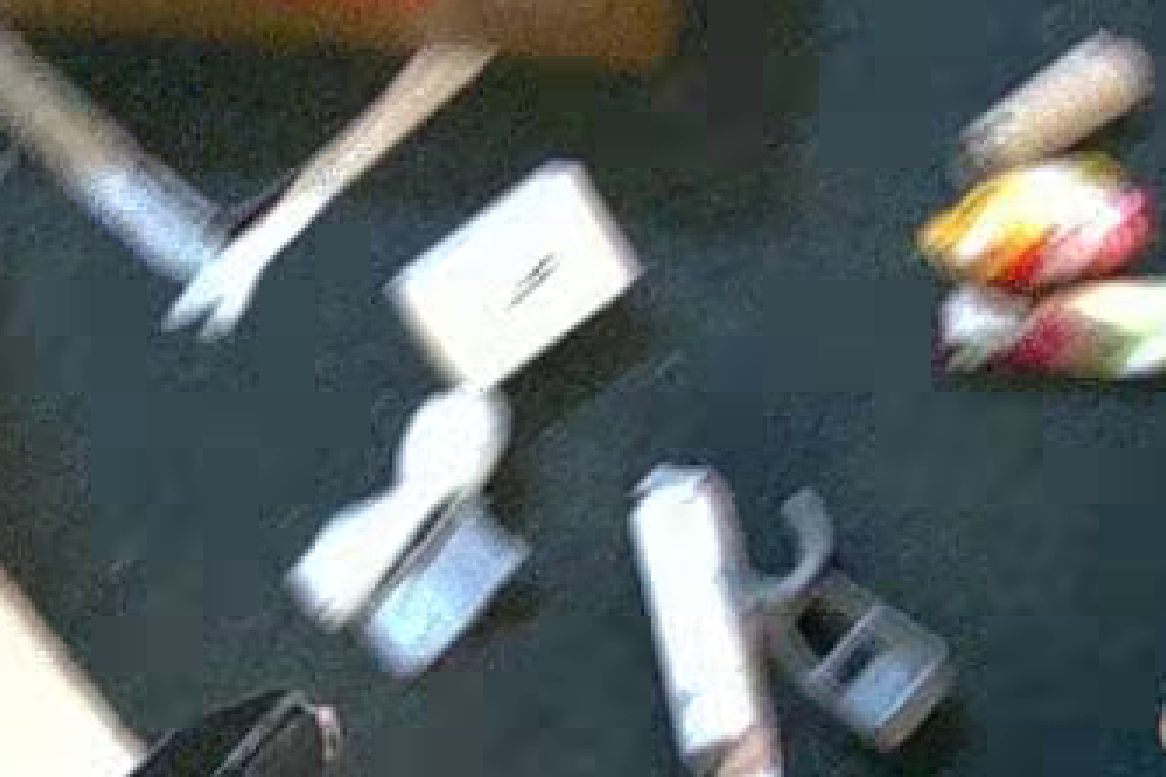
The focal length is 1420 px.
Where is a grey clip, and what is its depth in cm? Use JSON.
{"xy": [849, 649], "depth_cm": 67.4}
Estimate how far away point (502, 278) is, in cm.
71.1
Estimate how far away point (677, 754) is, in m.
0.69
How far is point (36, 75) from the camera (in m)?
0.85
